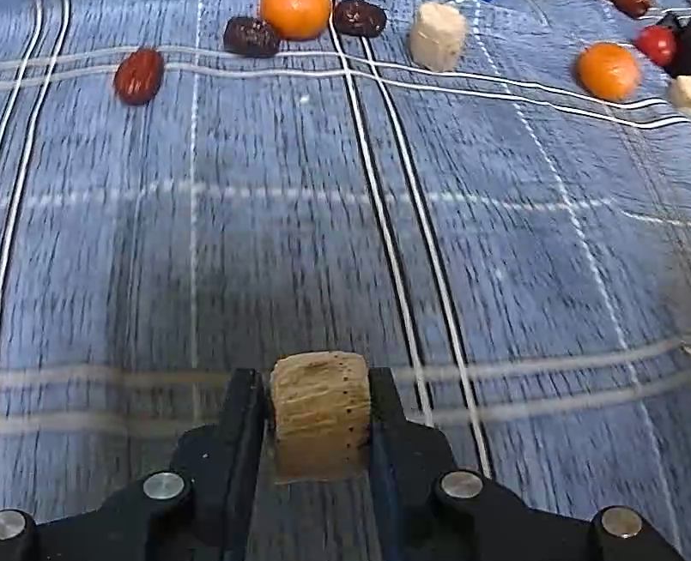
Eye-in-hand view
Distance of the spot at x=177, y=168 from the lens in centimetres?
18.7 cm
Say whether the spot at x=371, y=141 sits closer to the lens than the spot at x=665, y=522 does. Write 1 for yes and 0 for no.
0
how far away is the spot at x=469, y=530 from the camera in this shot
Answer in centimetres.
7.0 cm
What's the z-distance of the spot at x=167, y=148 from the camera in centimetres?
19.1 cm
What distance separates the spot at x=289, y=327 from the spot at x=469, y=530 in centimetres?
10.5 cm
From where this photo was taken, how far away is the spot at x=263, y=159 in centimetres?
19.8 cm
Say the depth of the spot at x=289, y=327. Answer in centimetres.
16.6 cm
